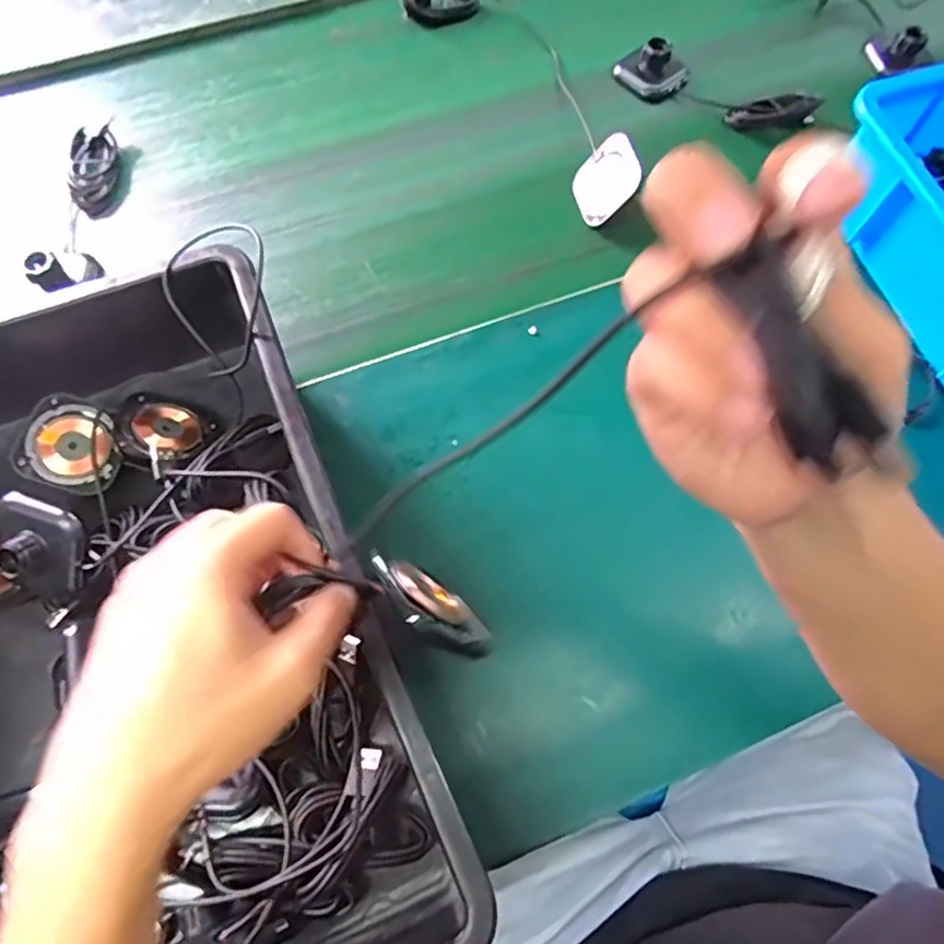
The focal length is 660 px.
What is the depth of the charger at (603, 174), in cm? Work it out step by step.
Edge pixels: (636, 151), (578, 209)
True size ≈ 6.7 cm
Size in the image = sqrt((636 - 578)^2 + (209 - 151)^2) = 82 px
Depth = focal length * true size / size in the image = 660 * 6.7 / 82 = 53.9 cm
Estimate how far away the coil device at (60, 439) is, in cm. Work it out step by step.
Edge pixels: (26, 430), (120, 469)
True size ≈ 6.6 cm
Size in the image = sqrt((120 - 26)^2 + (469 - 430)^2) = 102 px
Depth = focal length * true size / size in the image = 660 * 6.6 / 102 = 42.7 cm
